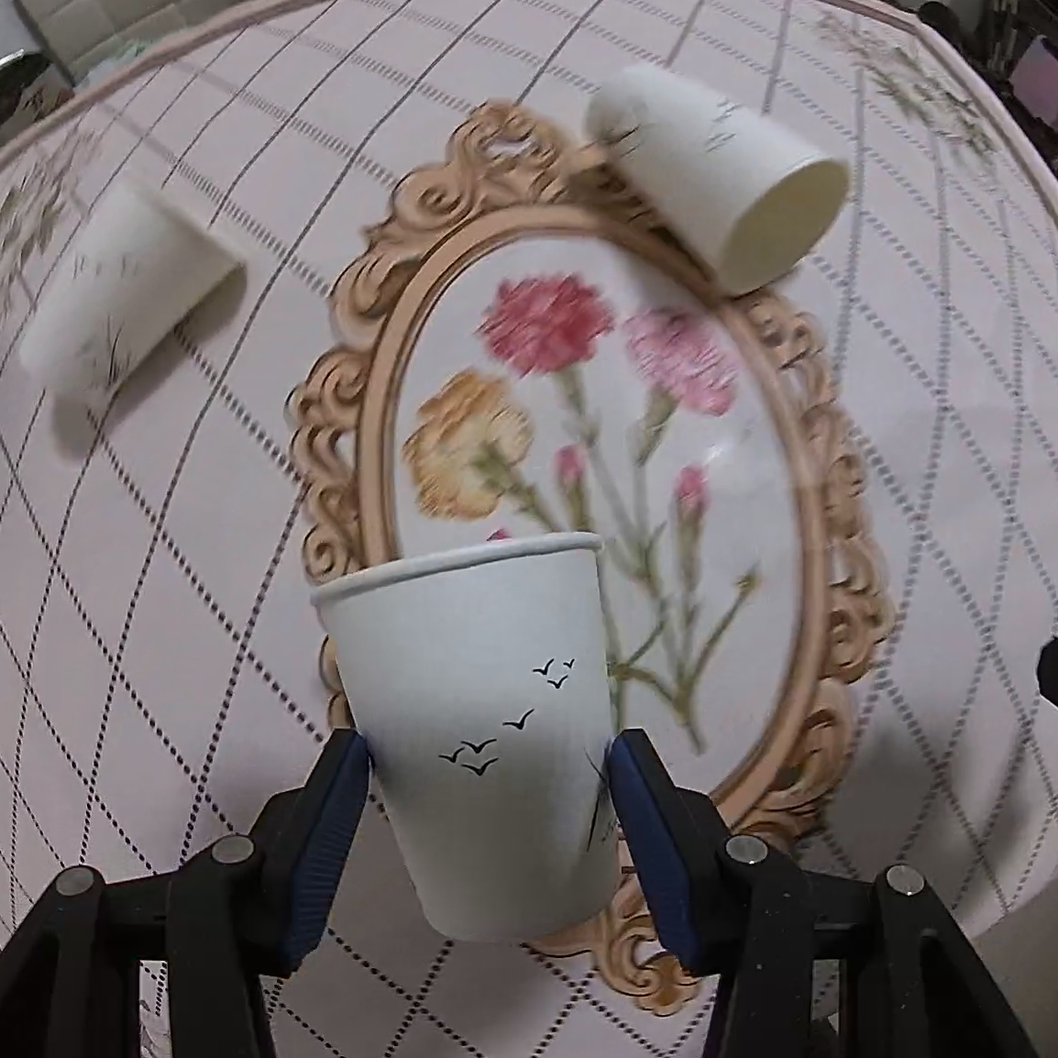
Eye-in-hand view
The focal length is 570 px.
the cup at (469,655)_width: 5.0 centimetres.
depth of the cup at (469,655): 10.0 centimetres.
